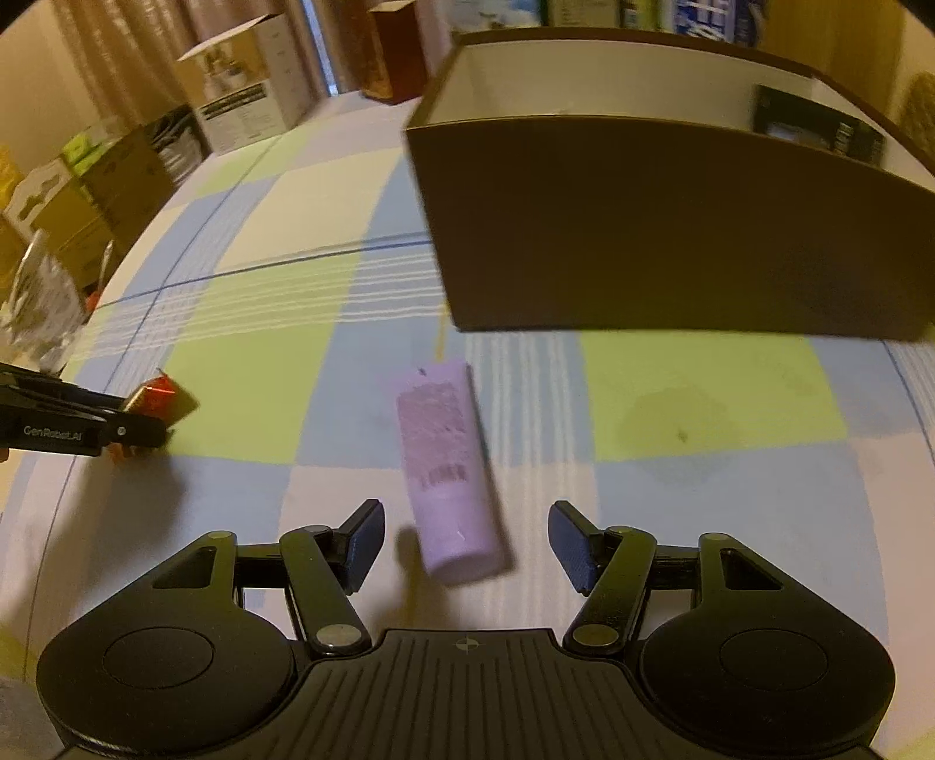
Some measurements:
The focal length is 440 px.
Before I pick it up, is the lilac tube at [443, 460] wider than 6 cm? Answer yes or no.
No
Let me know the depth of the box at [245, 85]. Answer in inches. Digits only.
16.6
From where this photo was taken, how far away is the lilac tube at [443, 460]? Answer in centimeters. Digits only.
17.4
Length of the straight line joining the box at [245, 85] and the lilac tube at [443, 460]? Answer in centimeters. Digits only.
59.8
